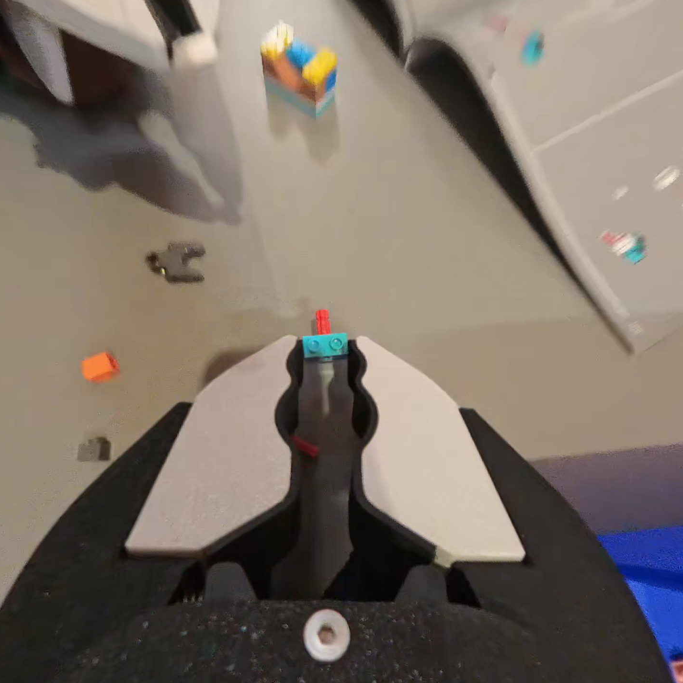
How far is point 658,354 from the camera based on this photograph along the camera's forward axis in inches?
6.68

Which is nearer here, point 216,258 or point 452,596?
point 452,596

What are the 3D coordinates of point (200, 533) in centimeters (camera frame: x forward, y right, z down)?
(6.3, -2.4, 3.3)

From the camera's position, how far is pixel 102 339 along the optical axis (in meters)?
0.157

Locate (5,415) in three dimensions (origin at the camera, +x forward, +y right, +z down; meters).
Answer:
(0.146, -0.133, 0.030)

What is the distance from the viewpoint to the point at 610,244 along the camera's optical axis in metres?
0.178

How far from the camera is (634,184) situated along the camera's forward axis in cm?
18.5

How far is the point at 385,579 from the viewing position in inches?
5.35

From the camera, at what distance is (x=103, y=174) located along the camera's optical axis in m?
0.181

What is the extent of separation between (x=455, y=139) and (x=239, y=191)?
10.8 cm

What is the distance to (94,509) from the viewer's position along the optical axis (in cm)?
6.6

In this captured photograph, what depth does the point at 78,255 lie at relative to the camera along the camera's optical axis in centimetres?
16.8

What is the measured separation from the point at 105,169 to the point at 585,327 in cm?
22.9

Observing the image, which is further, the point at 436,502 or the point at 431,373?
the point at 431,373

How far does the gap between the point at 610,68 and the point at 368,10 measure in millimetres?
125

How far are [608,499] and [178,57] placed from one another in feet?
0.648
